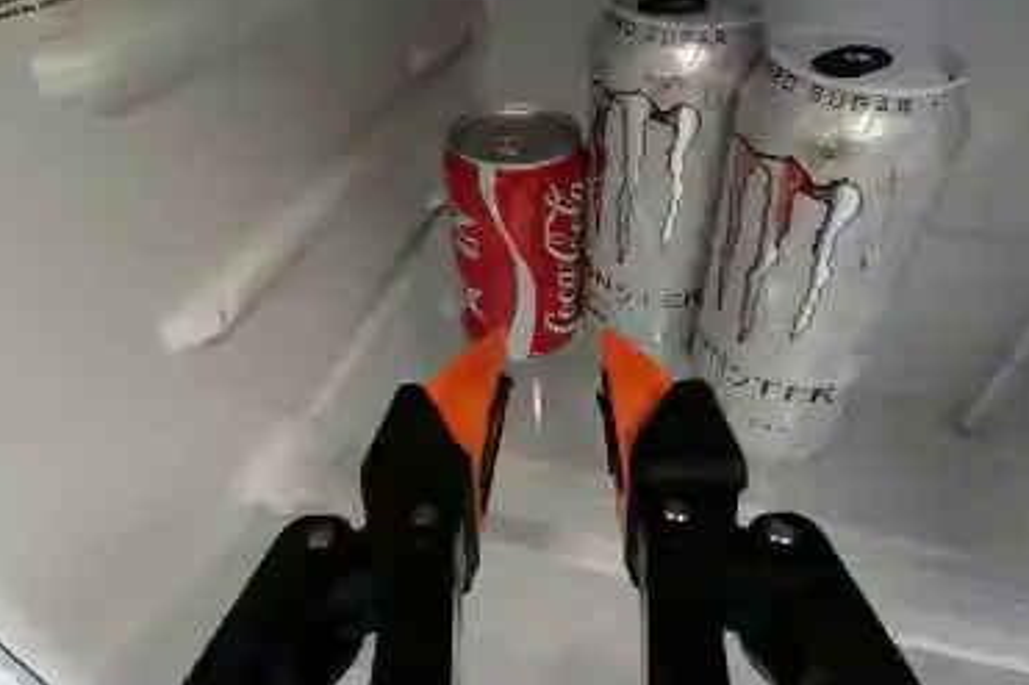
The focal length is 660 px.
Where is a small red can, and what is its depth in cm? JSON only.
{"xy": [520, 231], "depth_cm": 25.7}
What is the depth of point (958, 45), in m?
0.350
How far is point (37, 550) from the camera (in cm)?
17.3
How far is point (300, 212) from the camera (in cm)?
26.1
